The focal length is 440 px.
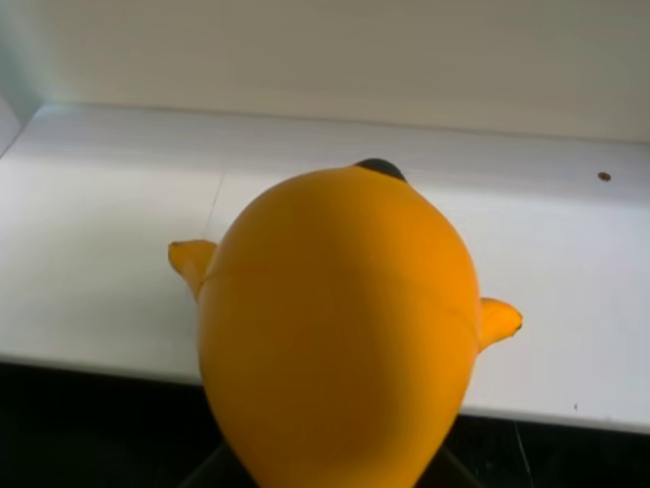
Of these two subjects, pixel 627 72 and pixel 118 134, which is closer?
pixel 627 72

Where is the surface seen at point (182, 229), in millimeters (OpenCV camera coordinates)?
(-86, -8, 260)

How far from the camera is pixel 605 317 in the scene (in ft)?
0.763

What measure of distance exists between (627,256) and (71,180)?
1.133 feet

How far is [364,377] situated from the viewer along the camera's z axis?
0.208 ft

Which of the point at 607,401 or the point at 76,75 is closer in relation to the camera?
the point at 607,401

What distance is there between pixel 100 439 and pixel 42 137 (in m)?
0.215

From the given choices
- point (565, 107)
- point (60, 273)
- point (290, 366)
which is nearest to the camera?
point (290, 366)

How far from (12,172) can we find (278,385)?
309 millimetres

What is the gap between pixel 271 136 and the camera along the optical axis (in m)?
0.310

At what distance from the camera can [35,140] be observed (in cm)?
30.5

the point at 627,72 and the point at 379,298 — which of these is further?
the point at 627,72

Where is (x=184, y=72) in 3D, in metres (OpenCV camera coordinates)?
(-0.094, -0.114, 0.288)

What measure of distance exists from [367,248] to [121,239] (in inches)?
8.80

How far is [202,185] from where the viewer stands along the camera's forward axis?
281mm

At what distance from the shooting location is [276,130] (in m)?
0.313

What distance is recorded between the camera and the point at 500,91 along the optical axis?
28.2cm

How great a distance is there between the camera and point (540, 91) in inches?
11.02

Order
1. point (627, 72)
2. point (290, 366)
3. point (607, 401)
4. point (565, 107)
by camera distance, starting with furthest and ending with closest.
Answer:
point (565, 107)
point (627, 72)
point (607, 401)
point (290, 366)

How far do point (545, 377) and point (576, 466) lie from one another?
0.109 metres

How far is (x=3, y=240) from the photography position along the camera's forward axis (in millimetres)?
253

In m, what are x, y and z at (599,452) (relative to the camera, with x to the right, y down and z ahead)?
(0.172, 0.130, 0.280)

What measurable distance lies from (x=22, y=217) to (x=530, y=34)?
1.053 feet
